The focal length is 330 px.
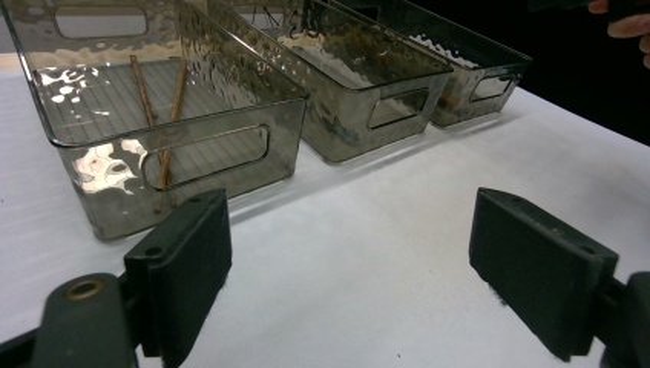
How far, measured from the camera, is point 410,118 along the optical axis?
343 millimetres

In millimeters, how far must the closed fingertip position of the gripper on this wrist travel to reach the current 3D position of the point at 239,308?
115

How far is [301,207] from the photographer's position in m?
0.26

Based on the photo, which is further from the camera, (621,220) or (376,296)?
(621,220)

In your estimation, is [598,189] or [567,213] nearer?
[567,213]

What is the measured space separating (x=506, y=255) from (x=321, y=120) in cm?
23.0

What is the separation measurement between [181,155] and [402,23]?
0.47 metres

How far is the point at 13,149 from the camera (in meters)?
0.25

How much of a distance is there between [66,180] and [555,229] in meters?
0.29

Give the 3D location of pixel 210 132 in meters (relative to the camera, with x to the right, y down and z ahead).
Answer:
(-0.070, -0.032, 0.202)

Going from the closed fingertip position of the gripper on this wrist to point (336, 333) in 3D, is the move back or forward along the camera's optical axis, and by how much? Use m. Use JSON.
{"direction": "forward", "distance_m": 0.076}

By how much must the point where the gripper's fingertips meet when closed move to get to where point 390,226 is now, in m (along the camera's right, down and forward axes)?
(0.042, 0.026, 0.150)

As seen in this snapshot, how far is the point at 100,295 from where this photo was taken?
0.06 meters

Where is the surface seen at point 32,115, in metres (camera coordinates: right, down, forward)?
(-0.253, -0.059, 0.286)

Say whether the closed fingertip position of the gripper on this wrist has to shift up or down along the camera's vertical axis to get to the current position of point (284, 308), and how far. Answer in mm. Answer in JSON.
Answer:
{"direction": "down", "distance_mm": 66}

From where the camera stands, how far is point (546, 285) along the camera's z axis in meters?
0.07

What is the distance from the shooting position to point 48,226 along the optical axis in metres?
0.21

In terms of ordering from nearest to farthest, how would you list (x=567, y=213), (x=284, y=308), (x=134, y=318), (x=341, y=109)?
1. (x=134, y=318)
2. (x=284, y=308)
3. (x=341, y=109)
4. (x=567, y=213)

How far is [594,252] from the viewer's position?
6.5 cm

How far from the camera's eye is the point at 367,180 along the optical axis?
30.3cm

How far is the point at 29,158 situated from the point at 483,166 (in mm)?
408

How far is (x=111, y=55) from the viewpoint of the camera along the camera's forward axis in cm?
37.0

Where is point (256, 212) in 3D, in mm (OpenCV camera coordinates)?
(-51, 21, 248)

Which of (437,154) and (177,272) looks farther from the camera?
(437,154)

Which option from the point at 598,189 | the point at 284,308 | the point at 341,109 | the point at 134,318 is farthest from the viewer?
the point at 598,189

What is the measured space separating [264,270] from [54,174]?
0.17m

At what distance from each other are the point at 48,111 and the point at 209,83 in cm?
14.7
